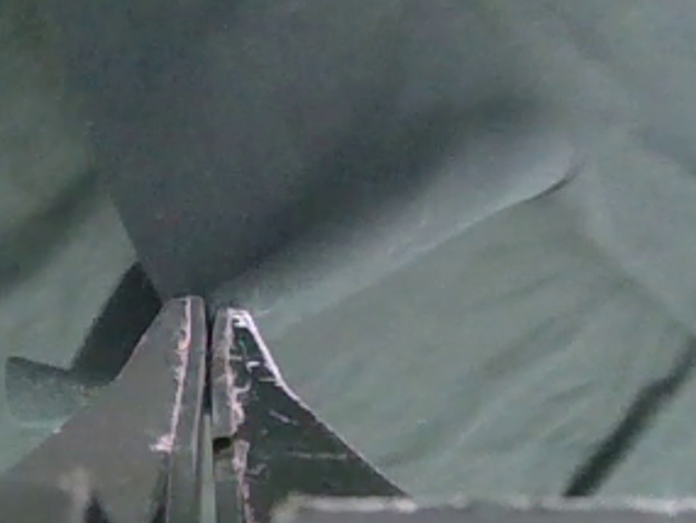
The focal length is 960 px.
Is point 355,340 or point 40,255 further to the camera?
point 355,340

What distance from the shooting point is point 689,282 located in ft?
1.566

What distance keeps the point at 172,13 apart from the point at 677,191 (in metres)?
0.267

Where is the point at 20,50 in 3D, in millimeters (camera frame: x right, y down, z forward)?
(-88, -57, 244)

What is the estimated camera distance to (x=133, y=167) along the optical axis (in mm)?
250

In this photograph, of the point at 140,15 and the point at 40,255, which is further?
the point at 40,255

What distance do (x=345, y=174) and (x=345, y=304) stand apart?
0.098 meters

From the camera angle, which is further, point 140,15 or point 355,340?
point 355,340

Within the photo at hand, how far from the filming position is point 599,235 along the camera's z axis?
1.382 ft

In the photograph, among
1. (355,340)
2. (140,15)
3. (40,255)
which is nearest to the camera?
(140,15)

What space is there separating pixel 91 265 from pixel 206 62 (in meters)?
0.078

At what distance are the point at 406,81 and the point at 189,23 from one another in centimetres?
7.0

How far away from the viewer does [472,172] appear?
0.304 meters

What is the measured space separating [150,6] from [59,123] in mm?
43

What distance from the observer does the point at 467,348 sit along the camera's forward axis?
41.7 cm

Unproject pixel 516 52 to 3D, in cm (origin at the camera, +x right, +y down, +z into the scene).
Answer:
(5.5, -6.9, 32.1)

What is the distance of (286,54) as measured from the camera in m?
0.266

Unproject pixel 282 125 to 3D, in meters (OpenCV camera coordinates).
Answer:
(-0.019, -0.038, 0.264)

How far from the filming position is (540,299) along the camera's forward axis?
0.425 metres

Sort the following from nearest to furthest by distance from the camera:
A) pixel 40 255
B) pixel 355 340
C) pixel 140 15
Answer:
pixel 140 15, pixel 40 255, pixel 355 340

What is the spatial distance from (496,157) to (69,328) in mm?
147

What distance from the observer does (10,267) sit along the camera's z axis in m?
0.274

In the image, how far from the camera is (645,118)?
1.307ft
